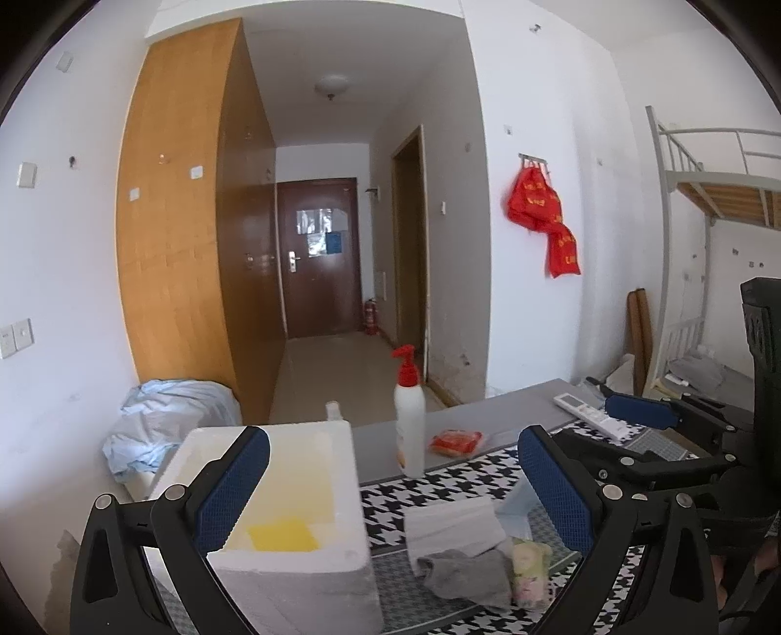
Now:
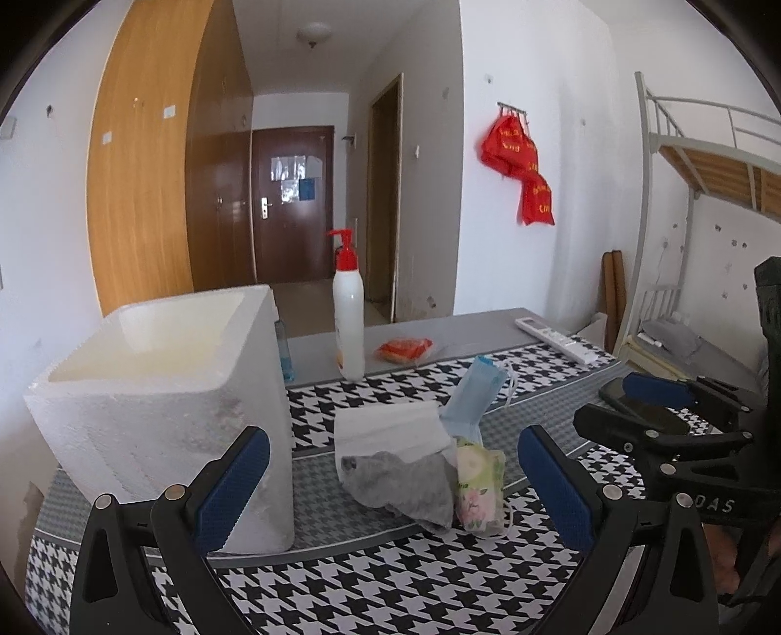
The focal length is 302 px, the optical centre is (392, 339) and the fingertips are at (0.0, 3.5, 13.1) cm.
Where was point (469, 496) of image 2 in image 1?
[523, 583]
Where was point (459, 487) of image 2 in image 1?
[514, 575]
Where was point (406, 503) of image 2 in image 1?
[476, 595]
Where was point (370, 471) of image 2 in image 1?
[445, 571]
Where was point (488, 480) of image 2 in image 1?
[538, 570]
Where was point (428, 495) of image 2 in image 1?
[492, 586]
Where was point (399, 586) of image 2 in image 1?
out of view
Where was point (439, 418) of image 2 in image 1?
[494, 514]
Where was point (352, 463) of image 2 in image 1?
[428, 563]
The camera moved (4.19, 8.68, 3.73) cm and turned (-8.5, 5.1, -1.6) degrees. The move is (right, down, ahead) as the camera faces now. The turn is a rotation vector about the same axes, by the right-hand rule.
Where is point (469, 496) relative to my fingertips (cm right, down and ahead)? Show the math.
Same point in image 1: (523, 583)
Lens distortion: too large to triangulate
Depth by eye ≈ 20.9 cm
Right of the camera ≈ 6.1 cm
Down from the camera ≈ 12.3 cm
Offset = (right, down, depth) - fingertips = (6.1, 12.3, 20.9) - (0.0, 3.5, 13.1) = (6.1, 8.8, 7.8) cm
Between the fingers? no
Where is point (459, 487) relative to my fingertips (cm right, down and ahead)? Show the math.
Same point in image 1: (514, 575)
Lens distortion: too large to triangulate
Depth by eye ≈ 22.2 cm
Right of the camera ≈ 5.5 cm
Down from the camera ≈ 12.1 cm
Offset = (right, down, depth) - fingertips = (5.5, 12.1, 22.2) - (0.0, 3.5, 13.1) = (5.5, 8.6, 9.1) cm
Between the fingers? no
